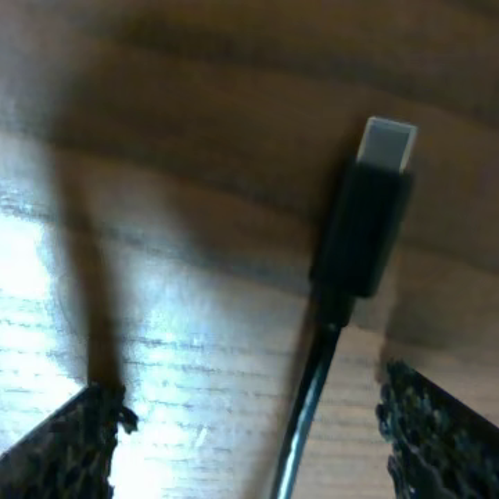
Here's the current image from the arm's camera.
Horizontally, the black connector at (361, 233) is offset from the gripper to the right.
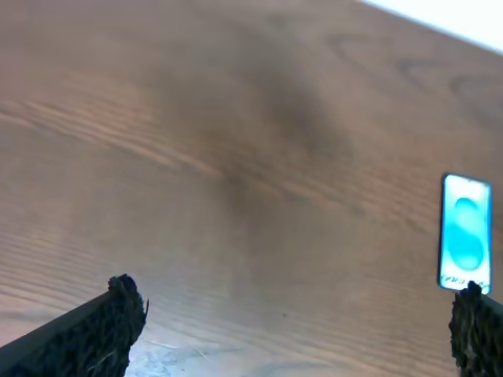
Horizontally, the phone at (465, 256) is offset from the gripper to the right.
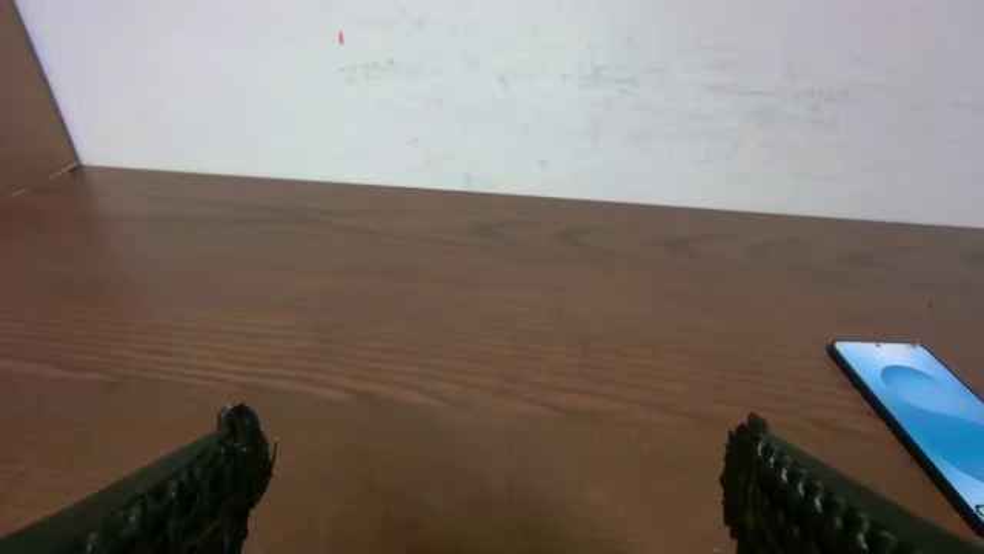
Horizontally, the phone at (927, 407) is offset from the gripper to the right.
